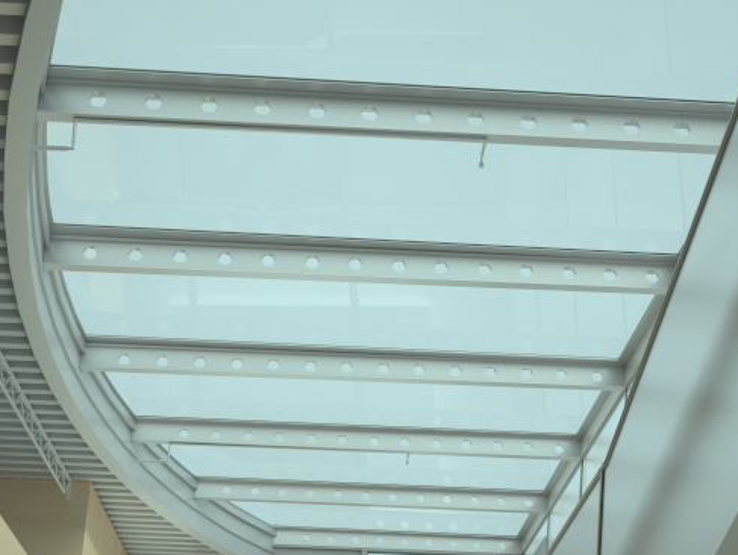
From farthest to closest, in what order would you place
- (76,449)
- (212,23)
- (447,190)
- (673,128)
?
(76,449) → (447,190) → (673,128) → (212,23)

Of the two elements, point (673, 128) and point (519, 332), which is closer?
point (673, 128)

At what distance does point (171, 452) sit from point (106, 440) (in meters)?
1.69

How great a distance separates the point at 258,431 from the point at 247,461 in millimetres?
1093

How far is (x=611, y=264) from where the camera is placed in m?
9.73

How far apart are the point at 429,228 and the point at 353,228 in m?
0.51

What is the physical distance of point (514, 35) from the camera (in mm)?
7691

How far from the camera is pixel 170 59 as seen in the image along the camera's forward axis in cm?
792

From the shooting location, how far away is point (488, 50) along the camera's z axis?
780cm

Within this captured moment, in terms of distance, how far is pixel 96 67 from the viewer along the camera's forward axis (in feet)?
26.2

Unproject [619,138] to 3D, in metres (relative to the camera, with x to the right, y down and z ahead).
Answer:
(1.43, -0.74, 8.11)

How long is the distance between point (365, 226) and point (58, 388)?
292cm

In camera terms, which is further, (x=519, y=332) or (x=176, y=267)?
(x=519, y=332)

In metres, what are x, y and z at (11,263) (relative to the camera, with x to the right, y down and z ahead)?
(-2.25, -0.06, 8.78)

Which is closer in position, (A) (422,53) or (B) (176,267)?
(A) (422,53)

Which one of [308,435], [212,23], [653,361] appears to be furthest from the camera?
[308,435]

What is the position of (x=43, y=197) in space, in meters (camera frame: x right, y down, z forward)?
(-2.06, -0.45, 8.97)

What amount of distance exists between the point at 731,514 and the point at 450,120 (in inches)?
225

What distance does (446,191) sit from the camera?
29.6ft

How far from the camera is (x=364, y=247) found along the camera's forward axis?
380 inches

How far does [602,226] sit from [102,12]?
3.55 metres

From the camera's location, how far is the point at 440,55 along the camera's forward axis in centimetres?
784

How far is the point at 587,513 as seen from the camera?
399 centimetres
